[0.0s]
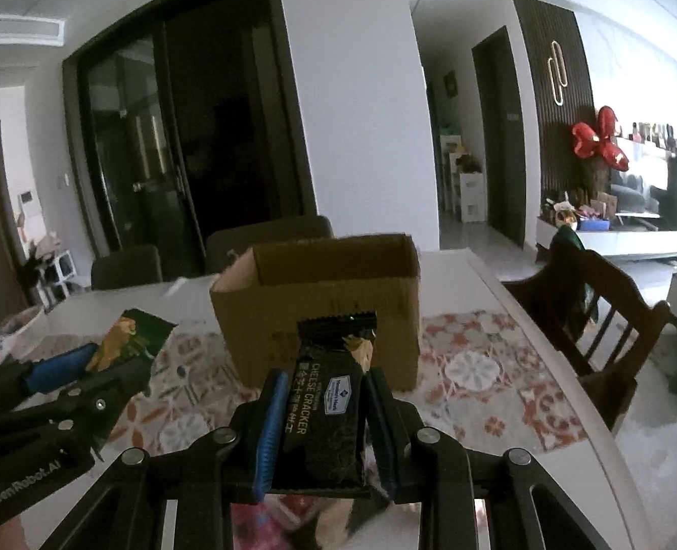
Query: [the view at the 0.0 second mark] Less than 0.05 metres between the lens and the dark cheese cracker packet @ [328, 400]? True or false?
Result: False.
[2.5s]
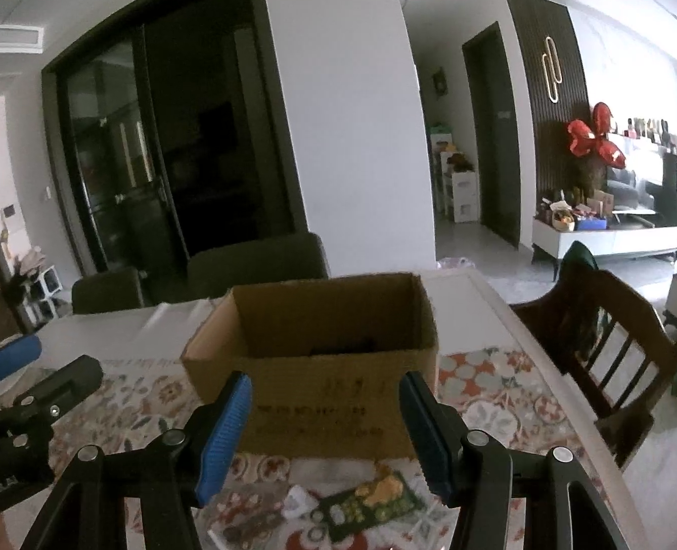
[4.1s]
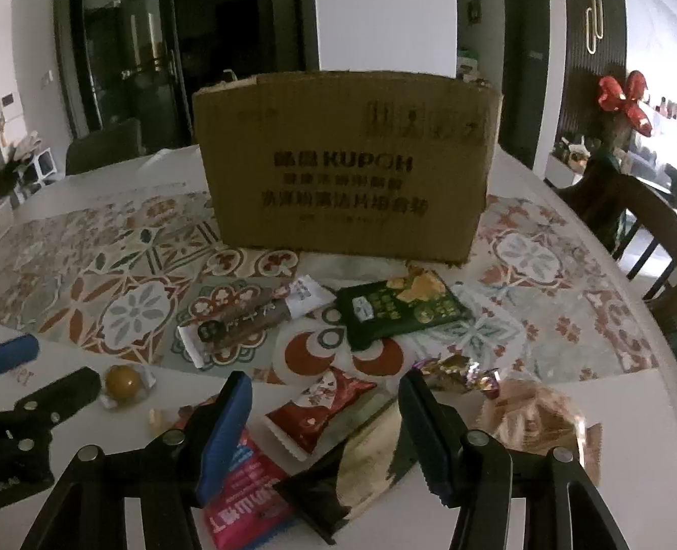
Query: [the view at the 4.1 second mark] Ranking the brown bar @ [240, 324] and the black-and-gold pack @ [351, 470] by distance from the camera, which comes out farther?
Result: brown bar
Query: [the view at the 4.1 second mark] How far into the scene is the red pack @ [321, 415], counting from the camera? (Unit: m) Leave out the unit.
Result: 0.143
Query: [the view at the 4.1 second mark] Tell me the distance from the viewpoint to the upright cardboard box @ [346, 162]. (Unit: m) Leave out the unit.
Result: 0.214
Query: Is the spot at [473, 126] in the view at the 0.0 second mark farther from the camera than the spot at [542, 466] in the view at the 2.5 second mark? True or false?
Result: True.
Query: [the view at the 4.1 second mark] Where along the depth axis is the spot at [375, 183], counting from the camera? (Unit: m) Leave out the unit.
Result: 0.222
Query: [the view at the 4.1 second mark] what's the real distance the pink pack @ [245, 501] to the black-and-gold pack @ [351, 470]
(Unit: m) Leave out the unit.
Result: 0.051
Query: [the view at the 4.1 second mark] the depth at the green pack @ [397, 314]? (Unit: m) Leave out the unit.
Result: 0.204
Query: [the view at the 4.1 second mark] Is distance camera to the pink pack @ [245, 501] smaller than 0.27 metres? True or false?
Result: True.
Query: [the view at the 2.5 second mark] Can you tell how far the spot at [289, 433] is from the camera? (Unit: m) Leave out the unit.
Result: 0.278
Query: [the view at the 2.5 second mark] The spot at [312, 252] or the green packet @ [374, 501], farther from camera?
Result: spot at [312, 252]
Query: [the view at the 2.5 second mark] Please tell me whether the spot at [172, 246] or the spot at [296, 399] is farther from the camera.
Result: spot at [172, 246]
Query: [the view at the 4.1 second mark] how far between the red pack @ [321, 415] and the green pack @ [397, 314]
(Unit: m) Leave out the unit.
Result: 0.089
